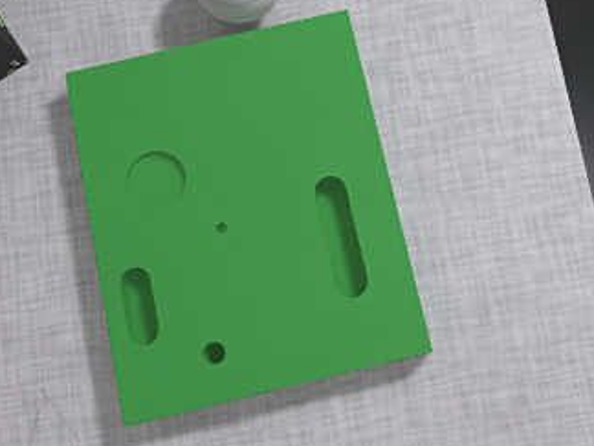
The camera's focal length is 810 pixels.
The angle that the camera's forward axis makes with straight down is 12 deg.
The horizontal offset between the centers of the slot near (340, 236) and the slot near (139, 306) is 4 inches.
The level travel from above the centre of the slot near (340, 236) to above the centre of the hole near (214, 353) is 3 inches.
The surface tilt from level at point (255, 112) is 0 deg.
